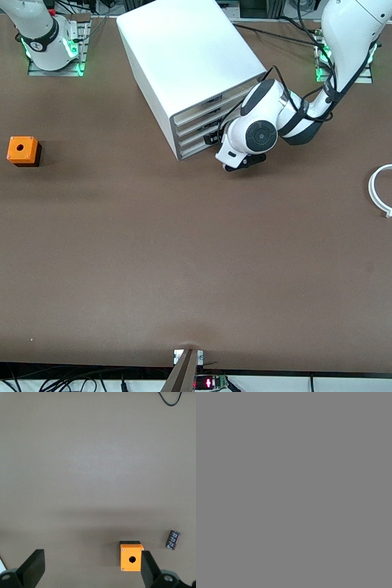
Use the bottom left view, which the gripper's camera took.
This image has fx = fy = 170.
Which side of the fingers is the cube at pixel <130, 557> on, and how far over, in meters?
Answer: Right by 0.096 meters
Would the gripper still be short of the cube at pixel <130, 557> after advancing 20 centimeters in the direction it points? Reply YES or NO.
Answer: YES
